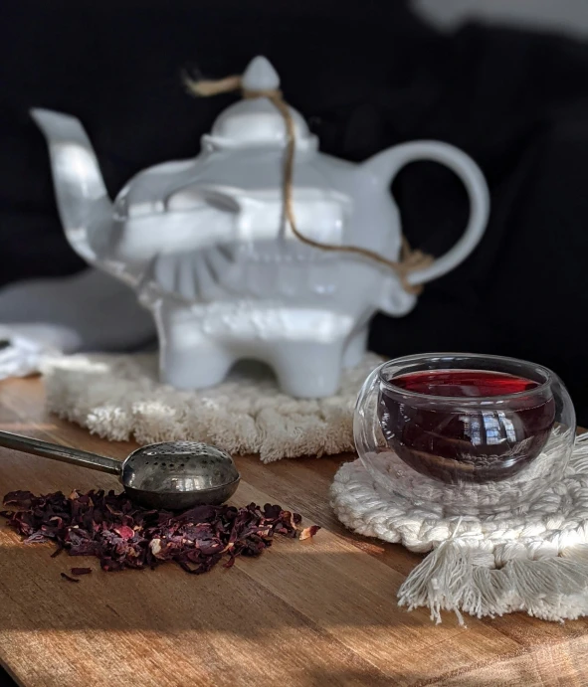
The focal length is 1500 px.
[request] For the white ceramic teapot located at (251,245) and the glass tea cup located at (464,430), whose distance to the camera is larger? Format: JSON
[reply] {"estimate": "white ceramic teapot"}
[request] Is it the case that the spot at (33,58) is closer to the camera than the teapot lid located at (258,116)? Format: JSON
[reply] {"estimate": false}
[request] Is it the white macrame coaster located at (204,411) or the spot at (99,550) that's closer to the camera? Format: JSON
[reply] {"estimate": "spot at (99,550)"}
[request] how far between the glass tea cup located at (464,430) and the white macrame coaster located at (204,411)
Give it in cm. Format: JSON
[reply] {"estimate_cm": 17.5}
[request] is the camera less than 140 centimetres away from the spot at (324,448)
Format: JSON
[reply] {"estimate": true}
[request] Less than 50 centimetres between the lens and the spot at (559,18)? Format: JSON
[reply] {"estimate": false}
